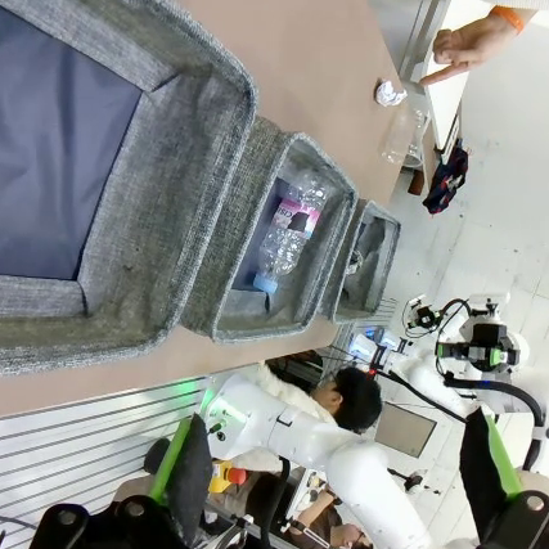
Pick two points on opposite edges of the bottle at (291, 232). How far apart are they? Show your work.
Actual span ≈ 5.1 cm
Opposite edges: (271, 223), (306, 240)
Span in pixels = √((306 − 271)² + (240 − 223)²) = 39 px
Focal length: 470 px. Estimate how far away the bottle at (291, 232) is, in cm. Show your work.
Depth = focal length × actual span ÷ span in pixels = 470 × 5.1 ÷ 39 = 61.5 cm
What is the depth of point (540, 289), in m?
3.360
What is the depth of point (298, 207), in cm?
58.0
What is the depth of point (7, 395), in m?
0.311
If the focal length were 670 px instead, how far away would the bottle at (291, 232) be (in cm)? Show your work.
Depth = focal length × actual span ÷ span in pixels = 670 × 5.1 ÷ 39 = 87.6 cm
